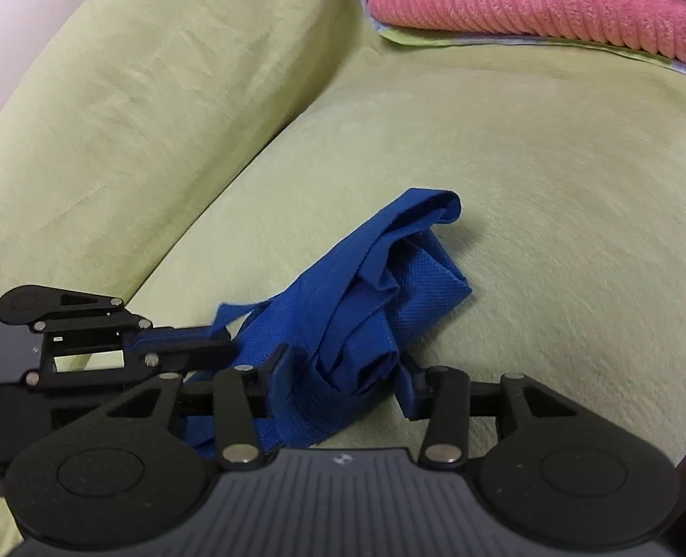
Input: Where along the depth axis is the spot at pixel column 273, row 169, counting from the camera?
A: 45.6 cm
B: 79.8 cm
Output: A
Input: The spot at pixel column 161, row 246 is it farther from camera than the spot at pixel column 503, row 264?
A: No
B: Yes
Output: B
Input: So how much further back is the spot at pixel column 263, row 78 than the spot at pixel column 180, row 30, then?
A: 9.3 cm
B: 5.0 cm
Output: A
Input: For the spot at pixel column 342, row 186 and the spot at pixel column 354, row 363, whose distance to the camera is larger?
A: the spot at pixel column 342, row 186
B: the spot at pixel column 354, row 363
Output: A
Input: Q: distance between the spot at pixel column 354, row 363 and the spot at pixel column 503, row 264?
A: 4.3 cm
B: 2.6 cm
C: 12.3 cm
D: 7.3 cm
Output: C
Input: How far apart, point to point, are the spot at pixel column 342, row 186 and the spot at pixel column 263, row 78?
A: 60.3 cm
B: 27.7 cm
C: 12.7 cm
D: 5.9 cm
Output: B
